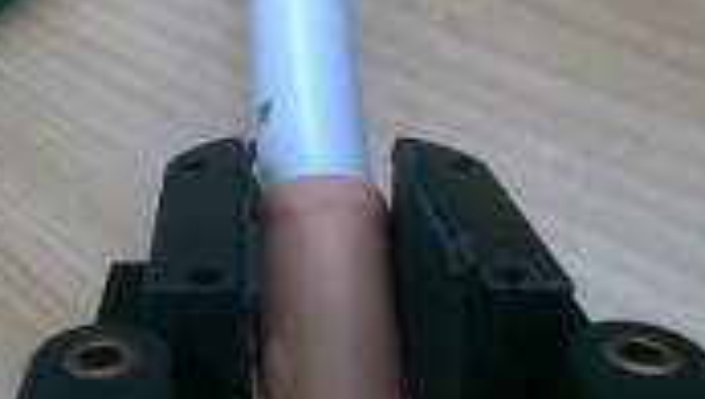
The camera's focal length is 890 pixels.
> What's the camera's distance to pixel (372, 376)? No need to be exact.
The image puts pixel (372, 376) at a depth of 87 mm.
> Which sits in front relative to the camera, the peach-capped marker seen at (307, 99) or pixel (491, 156)?
Comparing how far the peach-capped marker seen at (307, 99) and pixel (491, 156) are from the camera, the nearer is the peach-capped marker seen at (307, 99).
> Work out how far the peach-capped marker seen at (307, 99) is from pixel (340, 164). No need to be exact.
The peach-capped marker seen at (307, 99) and pixel (340, 164) sit about 10 mm from each other.
> Give me the direct distance from pixel (486, 128) to pixel (674, 230). No need to be exact.
Measured in 3D, the distance from pixel (486, 128) to pixel (674, 230) is 36 mm.
> between pixel (486, 128) and pixel (360, 193) which is further from camera
Comparing pixel (486, 128) with pixel (360, 193), the object at greater depth is pixel (486, 128).
> Estimate the real-world distance between pixel (360, 193) and pixel (372, 376). No need to be exact.
A string stretched from pixel (360, 193) to pixel (372, 376) would measure 20 mm.
